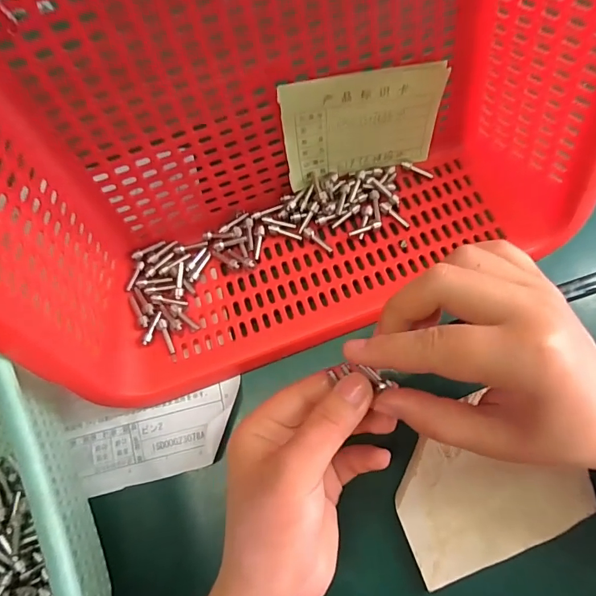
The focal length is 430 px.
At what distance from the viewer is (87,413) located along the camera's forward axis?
0.892ft

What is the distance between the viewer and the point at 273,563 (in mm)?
171

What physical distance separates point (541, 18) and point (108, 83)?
208 mm

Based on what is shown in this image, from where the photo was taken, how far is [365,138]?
275 millimetres

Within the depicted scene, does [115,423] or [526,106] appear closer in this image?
[526,106]

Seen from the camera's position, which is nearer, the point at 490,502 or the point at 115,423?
the point at 490,502

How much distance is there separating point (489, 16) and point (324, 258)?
6.17 inches

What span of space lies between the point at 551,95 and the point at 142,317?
260 mm

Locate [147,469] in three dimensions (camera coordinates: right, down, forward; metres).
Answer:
(-0.091, 0.104, 0.262)

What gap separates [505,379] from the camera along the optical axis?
6.14 inches

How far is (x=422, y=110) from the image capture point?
26.3 centimetres

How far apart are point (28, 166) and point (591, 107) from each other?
0.271 meters

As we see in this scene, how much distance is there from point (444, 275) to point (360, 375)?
2.40 inches

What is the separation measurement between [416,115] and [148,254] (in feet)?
0.621

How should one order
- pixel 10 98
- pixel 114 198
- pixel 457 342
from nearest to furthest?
1. pixel 457 342
2. pixel 10 98
3. pixel 114 198

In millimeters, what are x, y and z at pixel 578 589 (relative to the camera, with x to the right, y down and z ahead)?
(159, 165, 220)

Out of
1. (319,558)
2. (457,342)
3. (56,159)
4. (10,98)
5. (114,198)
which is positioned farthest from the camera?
(114,198)

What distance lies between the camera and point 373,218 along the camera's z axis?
281 millimetres

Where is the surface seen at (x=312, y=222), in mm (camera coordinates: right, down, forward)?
(11, -48, 284)

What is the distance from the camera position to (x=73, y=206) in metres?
0.251

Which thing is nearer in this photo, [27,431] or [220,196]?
[27,431]

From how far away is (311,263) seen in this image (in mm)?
278

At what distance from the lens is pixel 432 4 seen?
22.9 cm
